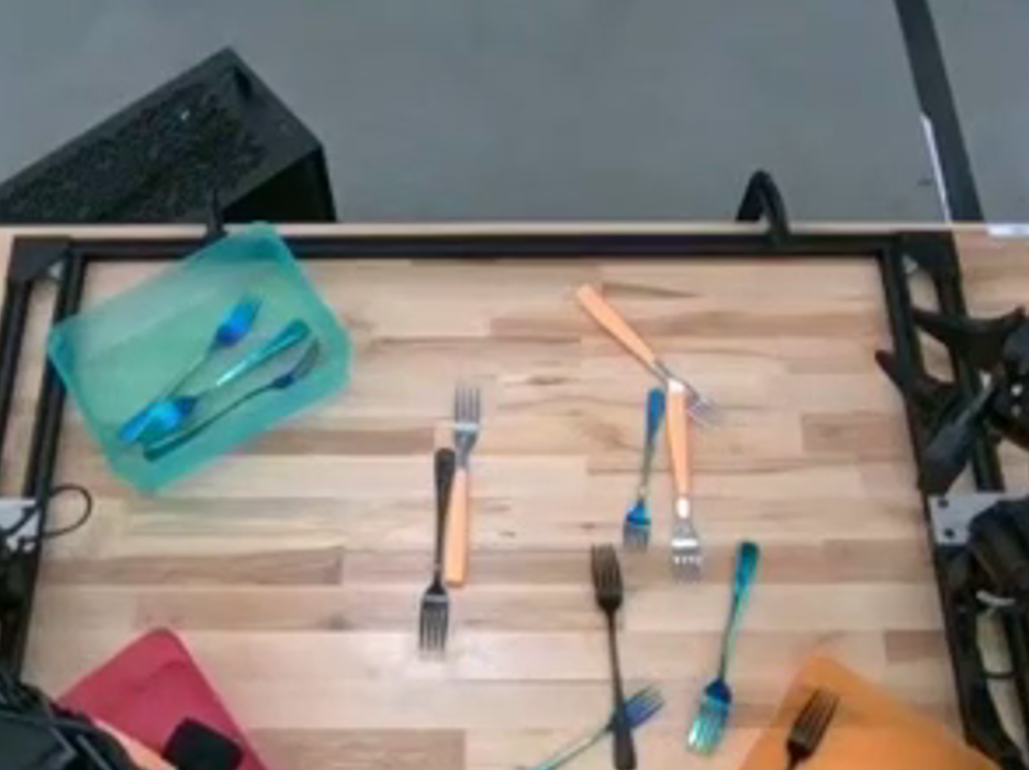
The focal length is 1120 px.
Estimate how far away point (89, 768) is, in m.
0.73
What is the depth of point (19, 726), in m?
0.71
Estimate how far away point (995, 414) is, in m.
0.78
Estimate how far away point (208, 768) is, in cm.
87.7
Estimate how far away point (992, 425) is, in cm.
78.8
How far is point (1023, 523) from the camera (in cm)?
90.6
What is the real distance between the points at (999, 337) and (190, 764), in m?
0.69
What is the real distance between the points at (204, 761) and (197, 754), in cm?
0.9
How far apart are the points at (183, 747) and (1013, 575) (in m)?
0.68
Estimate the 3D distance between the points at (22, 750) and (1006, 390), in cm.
67.5
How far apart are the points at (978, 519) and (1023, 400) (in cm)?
24.6
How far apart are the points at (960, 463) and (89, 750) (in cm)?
61.5
